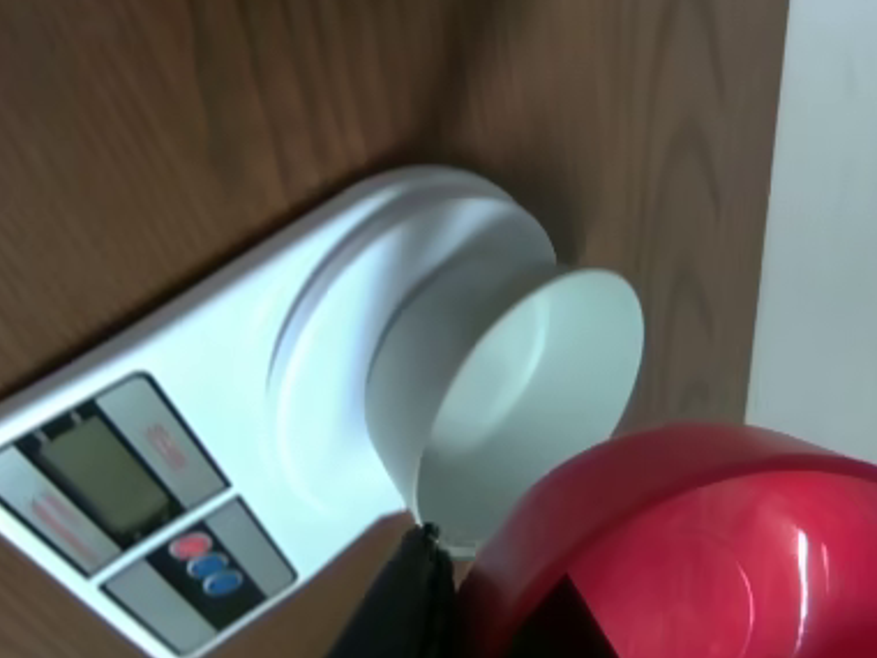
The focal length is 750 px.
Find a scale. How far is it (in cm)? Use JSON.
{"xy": [176, 474], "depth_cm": 25.7}
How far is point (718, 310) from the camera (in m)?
0.563
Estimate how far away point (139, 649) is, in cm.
30.9
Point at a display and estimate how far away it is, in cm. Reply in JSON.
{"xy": [88, 453], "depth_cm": 23.2}
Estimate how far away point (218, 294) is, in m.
0.237
